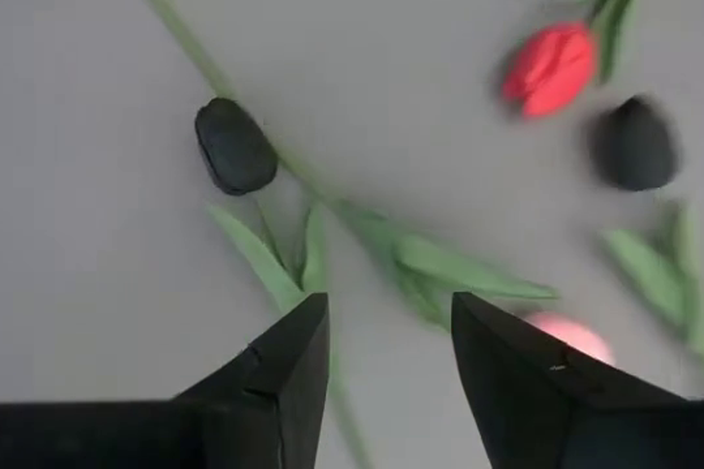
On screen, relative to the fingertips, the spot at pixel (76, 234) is higher.
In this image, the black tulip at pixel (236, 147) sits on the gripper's left.
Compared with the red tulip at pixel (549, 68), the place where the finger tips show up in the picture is lower.
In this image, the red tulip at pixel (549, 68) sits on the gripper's right.
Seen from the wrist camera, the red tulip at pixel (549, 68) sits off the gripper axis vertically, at 2.4 inches up.
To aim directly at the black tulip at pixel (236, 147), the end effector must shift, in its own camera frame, up.
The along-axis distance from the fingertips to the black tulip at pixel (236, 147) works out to 3.8 inches.
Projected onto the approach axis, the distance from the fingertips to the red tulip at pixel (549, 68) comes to 4.7 inches.
